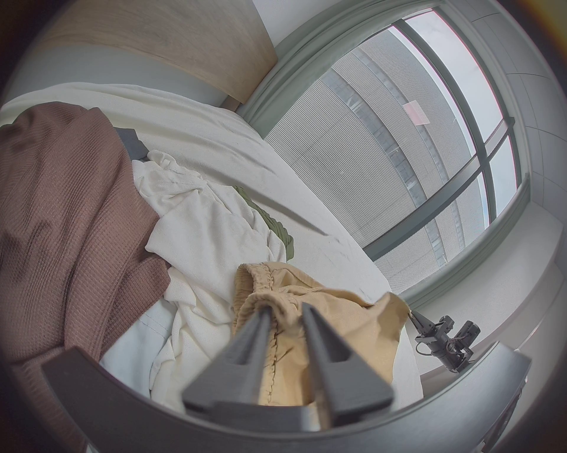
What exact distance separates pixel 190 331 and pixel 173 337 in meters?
0.01

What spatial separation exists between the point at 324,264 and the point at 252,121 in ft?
3.23

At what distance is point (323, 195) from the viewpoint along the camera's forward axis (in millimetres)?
1176

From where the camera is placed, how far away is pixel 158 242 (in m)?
0.10

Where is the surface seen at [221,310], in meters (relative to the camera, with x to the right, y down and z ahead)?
(-0.051, 0.068, 0.111)

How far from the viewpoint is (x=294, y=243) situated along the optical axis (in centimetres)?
36.0

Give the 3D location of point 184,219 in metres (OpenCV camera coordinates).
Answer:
(-0.096, -0.008, 0.133)

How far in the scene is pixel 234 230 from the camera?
167 millimetres

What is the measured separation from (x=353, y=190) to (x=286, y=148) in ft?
2.00

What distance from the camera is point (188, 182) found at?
0.574 feet

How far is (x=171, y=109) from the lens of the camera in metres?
0.30

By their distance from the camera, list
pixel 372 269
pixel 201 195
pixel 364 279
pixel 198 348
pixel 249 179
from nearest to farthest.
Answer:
pixel 198 348
pixel 201 195
pixel 249 179
pixel 364 279
pixel 372 269

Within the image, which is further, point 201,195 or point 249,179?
point 249,179

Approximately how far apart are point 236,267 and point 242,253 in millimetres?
19

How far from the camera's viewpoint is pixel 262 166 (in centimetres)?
53.5

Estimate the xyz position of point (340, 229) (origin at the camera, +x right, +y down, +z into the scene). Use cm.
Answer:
(36.8, 1.1, 94.6)

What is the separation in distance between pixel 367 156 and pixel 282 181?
32.93 inches

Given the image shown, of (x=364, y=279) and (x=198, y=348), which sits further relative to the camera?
(x=364, y=279)

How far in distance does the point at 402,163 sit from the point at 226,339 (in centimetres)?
143.9

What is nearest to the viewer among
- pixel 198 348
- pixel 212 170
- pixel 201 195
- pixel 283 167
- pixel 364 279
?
pixel 198 348

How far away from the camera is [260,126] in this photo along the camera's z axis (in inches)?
35.55

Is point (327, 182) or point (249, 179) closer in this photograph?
point (249, 179)

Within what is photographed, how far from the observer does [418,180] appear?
988mm
